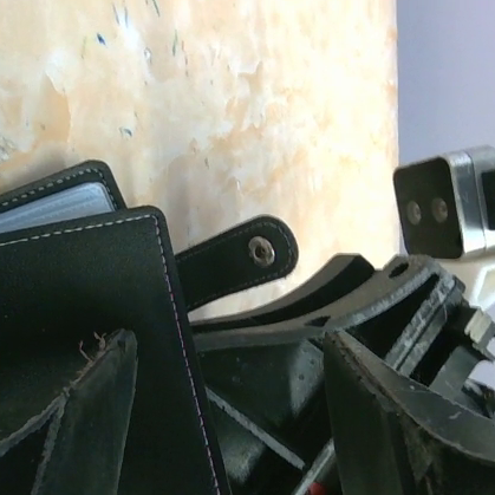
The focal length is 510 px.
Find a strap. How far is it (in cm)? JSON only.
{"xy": [245, 258], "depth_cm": 16.7}
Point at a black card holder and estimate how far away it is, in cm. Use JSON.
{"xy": [7, 295], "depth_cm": 13.4}
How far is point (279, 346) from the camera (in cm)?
16.2
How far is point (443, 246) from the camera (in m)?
0.199
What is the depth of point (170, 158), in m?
0.224
